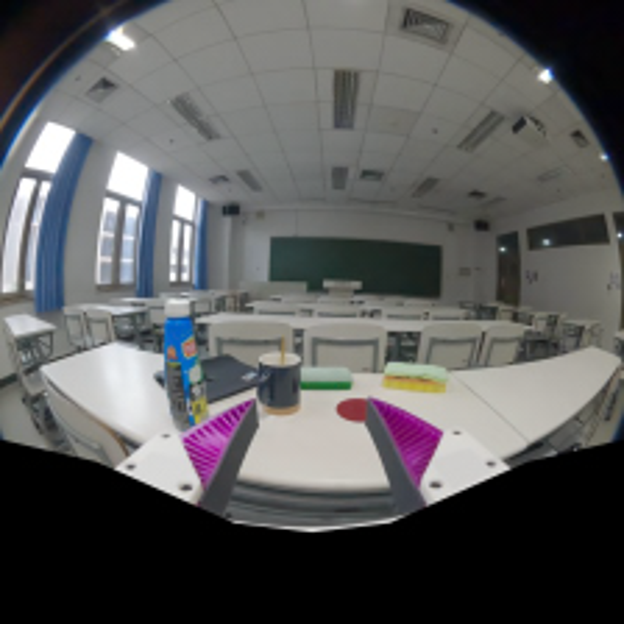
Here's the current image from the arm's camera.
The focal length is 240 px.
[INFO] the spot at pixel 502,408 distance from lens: 14.3 inches.
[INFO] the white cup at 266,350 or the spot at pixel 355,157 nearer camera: No white cup visible.
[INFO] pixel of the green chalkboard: 355,263
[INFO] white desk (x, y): 307,461
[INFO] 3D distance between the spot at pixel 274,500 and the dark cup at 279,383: 7.9 inches.
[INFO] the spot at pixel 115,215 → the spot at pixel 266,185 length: 124.0 inches.
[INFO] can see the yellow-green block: Yes.
